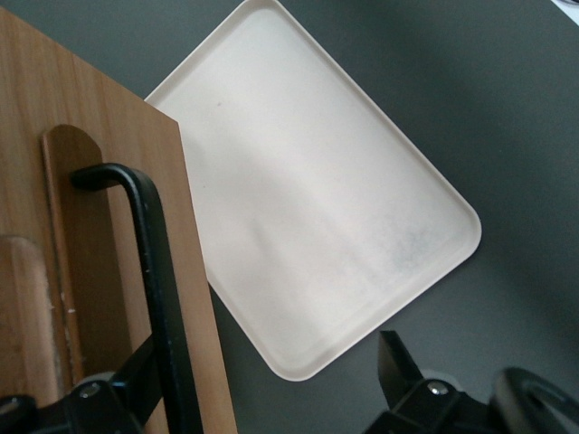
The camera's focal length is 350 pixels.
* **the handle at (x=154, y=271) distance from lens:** 12.4 centimetres
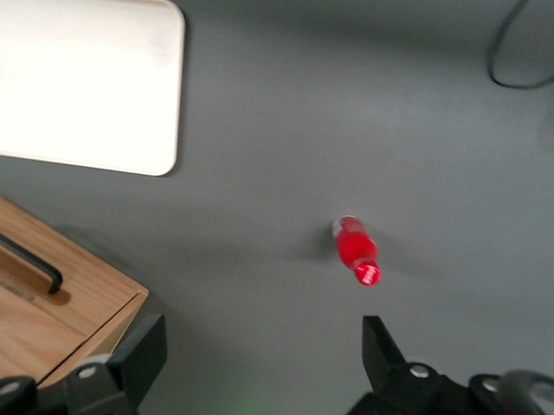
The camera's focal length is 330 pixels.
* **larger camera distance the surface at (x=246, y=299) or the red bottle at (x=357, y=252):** The surface at (x=246, y=299)
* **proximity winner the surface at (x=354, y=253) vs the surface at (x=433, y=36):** The surface at (x=354, y=253)
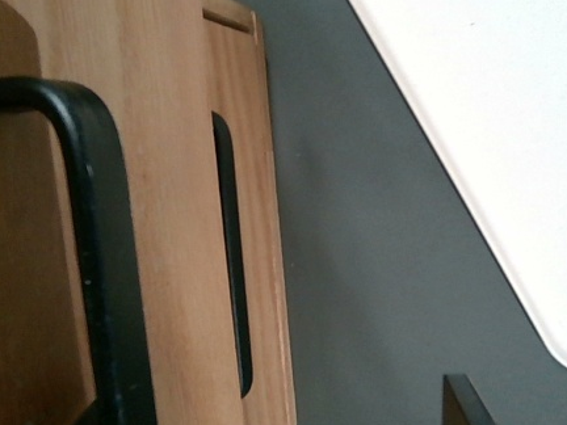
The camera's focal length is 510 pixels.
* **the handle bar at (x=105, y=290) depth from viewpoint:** 11.7 centimetres
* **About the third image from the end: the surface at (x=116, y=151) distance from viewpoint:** 18.3 centimetres
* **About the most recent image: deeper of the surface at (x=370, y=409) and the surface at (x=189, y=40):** The surface at (x=370, y=409)
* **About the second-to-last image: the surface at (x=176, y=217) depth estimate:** 58.2 centimetres
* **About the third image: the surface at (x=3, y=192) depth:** 14.2 centimetres
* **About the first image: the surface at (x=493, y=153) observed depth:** 35.1 centimetres
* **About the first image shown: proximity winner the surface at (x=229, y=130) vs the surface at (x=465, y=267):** The surface at (x=465, y=267)
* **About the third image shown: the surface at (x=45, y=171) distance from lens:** 15.5 centimetres
